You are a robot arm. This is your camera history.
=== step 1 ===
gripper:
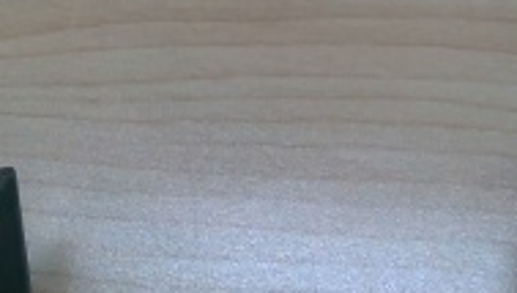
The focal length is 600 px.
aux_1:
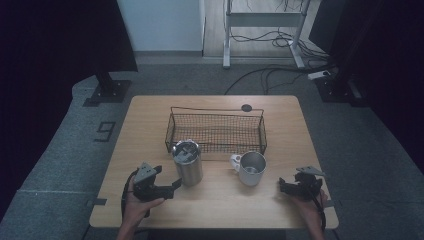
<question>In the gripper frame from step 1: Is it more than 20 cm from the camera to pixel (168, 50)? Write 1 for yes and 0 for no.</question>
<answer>0</answer>
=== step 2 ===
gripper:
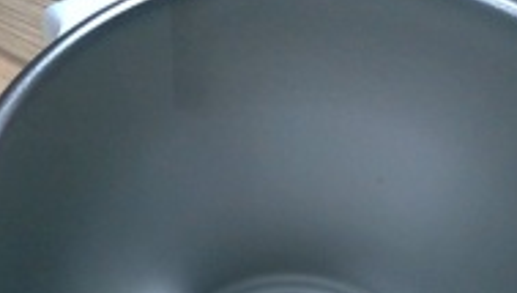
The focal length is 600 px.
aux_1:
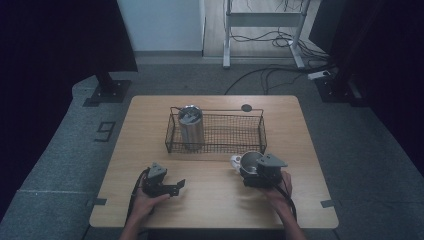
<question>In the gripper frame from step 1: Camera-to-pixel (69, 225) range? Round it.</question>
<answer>around 10 cm</answer>
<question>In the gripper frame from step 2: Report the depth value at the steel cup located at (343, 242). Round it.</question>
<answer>around 11 cm</answer>
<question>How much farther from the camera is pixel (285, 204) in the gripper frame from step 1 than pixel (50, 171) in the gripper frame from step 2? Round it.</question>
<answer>3 cm</answer>
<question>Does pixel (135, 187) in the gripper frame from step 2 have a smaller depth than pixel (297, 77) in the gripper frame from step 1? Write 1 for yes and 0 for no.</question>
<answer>1</answer>
